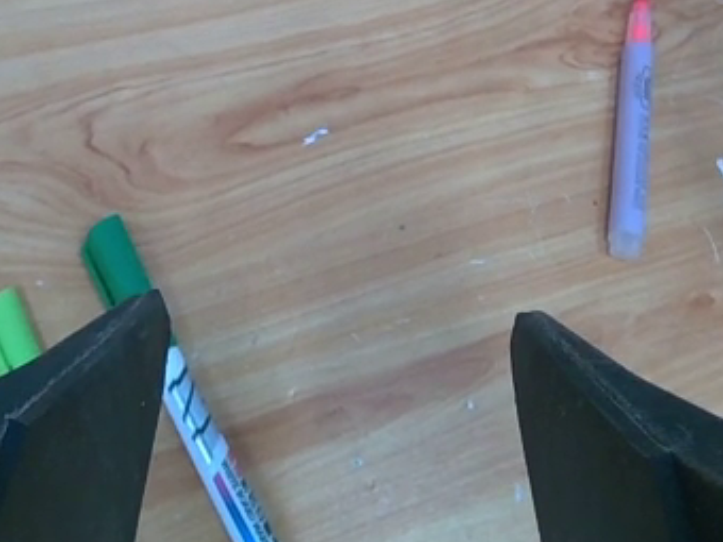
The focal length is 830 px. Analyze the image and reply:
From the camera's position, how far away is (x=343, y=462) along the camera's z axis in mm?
245

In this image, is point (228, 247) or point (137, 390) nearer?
point (137, 390)

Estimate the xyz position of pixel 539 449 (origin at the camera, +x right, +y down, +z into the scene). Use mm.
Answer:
(27, 27, 128)

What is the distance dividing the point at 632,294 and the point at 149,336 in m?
0.191

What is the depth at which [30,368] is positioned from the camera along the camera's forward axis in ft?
0.360

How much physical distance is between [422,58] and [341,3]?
0.034 meters

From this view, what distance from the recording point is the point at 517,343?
145 millimetres

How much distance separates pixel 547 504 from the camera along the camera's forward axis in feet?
0.407

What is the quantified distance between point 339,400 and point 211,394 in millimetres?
38

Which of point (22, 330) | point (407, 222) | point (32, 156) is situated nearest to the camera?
point (22, 330)

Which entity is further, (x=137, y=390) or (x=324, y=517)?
(x=324, y=517)

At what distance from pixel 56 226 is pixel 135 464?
132 millimetres

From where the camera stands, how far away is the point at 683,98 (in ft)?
1.010

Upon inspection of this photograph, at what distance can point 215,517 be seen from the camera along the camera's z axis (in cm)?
23.3

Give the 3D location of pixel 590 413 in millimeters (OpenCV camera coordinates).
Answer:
(27, 17, 101)

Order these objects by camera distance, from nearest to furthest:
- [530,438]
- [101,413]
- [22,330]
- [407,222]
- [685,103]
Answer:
[101,413], [530,438], [22,330], [407,222], [685,103]

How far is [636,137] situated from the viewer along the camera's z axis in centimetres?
28.7

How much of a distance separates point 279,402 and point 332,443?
0.019 meters

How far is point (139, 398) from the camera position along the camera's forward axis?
13.3 centimetres

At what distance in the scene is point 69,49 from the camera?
0.257 metres

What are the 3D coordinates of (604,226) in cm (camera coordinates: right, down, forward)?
(8.3, -1.6, 28.6)

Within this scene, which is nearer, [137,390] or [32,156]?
[137,390]
